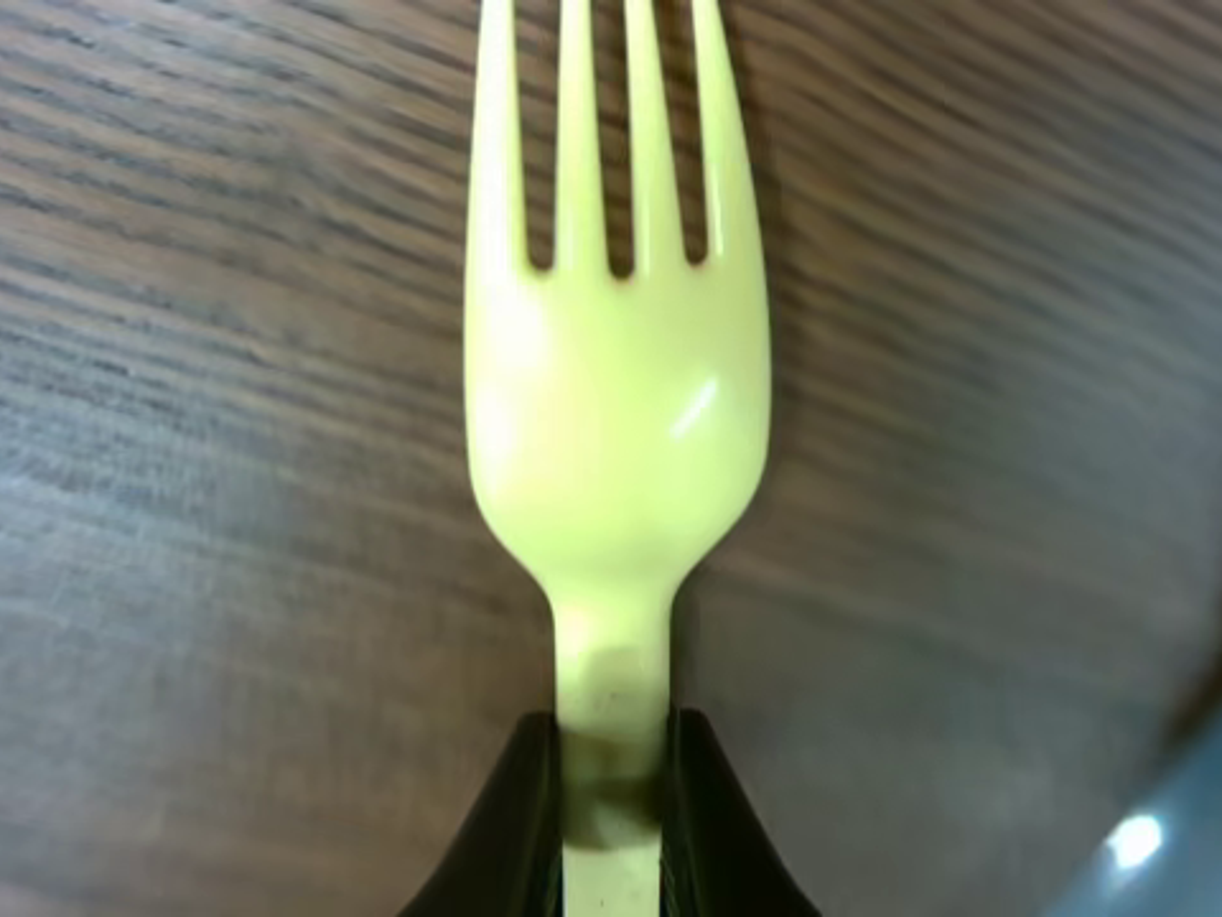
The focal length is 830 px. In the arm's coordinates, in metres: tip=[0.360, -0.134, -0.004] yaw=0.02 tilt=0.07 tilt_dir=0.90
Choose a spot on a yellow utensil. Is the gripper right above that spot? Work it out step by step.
Yellow utensil: pixel (614, 365)
Where the gripper would land: (613, 752)
Error right in the image ≈ 0.000 m
Error up in the image ≈ 0.047 m
Image right, in the arm's axes = (cos(yaw), sin(yaw)) = (cos(0.02), sin(0.02)) = (1.000, 0.020)
Image up, in the arm's axes = (-sin(yaw), cos(yaw)) = (-0.020, 1.000)
Move = error right * image right + error up * image up = 0.000 * (1.000, 0.020) + 0.047 * (-0.020, 1.000) = (-0.001, 0.047) m
Target = tip + move = (0.360, -0.134) + (-0.001, 0.047) = (0.359, -0.087) m
Distance to move = sqrt((-0.001)^2 + 0.047^2) = 0.047 m
Lined up (within 0.02 m)? 0.047 >= 0.02, so no
